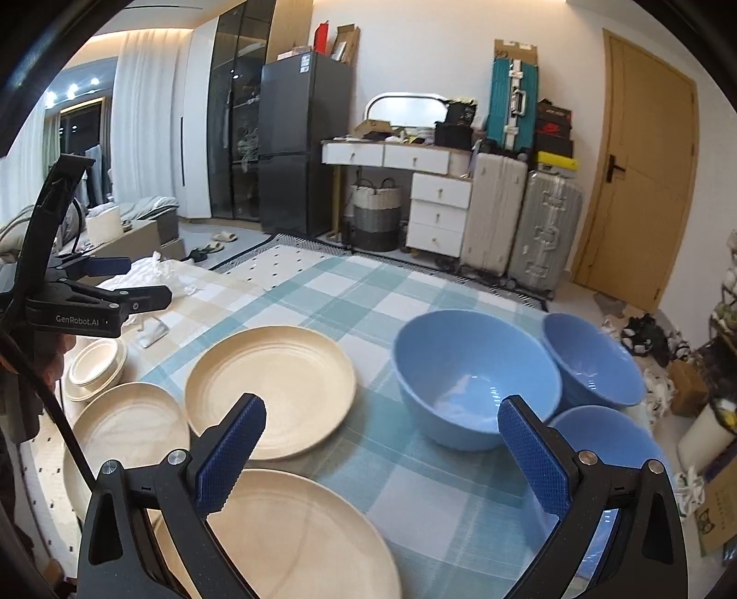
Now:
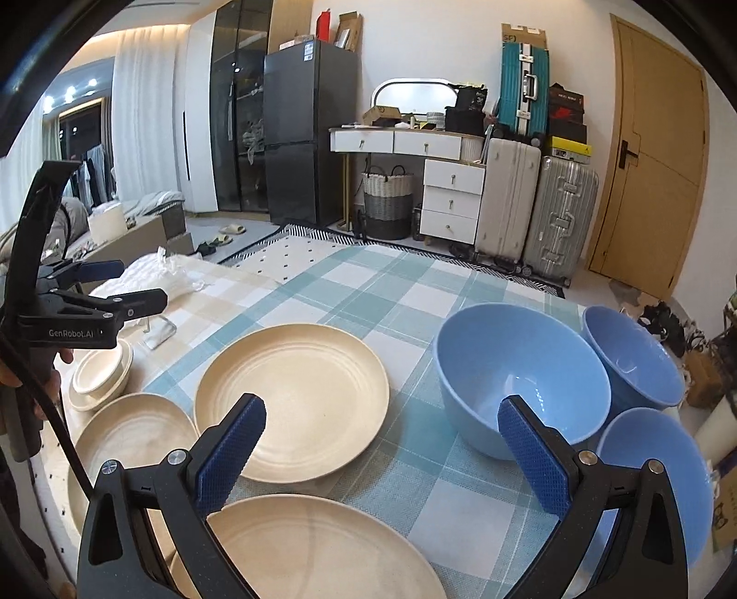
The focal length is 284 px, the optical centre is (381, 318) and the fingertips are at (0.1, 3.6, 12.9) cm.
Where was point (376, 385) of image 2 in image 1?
[343, 380]
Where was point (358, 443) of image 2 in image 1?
[324, 430]
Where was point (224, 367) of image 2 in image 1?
[212, 362]
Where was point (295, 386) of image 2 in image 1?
[273, 380]
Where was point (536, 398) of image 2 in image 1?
[494, 395]
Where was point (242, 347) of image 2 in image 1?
[229, 345]
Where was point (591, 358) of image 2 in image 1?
[544, 360]
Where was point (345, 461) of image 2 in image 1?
[311, 444]
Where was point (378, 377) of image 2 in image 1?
[346, 373]
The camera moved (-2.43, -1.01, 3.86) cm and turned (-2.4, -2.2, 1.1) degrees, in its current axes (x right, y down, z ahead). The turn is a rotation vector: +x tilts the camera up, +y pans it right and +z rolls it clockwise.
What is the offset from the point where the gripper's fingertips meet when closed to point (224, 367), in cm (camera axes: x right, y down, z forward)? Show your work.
In image 1: (212, 362)
Lens distortion: too large to triangulate
Estimated depth ≈ 30.5 cm
Right of the camera ≈ -19.2 cm
Down from the camera ≈ 5.9 cm
From the fingertips = (right, down, depth) - fingertips = (-19.2, 5.9, 30.5) - (0.1, 3.6, 12.9) = (-19.3, 2.3, 17.6) cm
Would the fingertips close on that exact spot? no
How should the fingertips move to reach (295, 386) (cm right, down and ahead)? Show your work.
In image 1: (273, 380)
Lens distortion: too large to triangulate
Estimated depth ≈ 31.3 cm
Right of the camera ≈ -9.9 cm
Down from the camera ≈ 7.8 cm
From the fingertips = (right, down, depth) - fingertips = (-9.9, 7.8, 31.3) - (0.1, 3.6, 12.9) = (-10.0, 4.2, 18.4) cm
Would the fingertips close on that exact spot? no
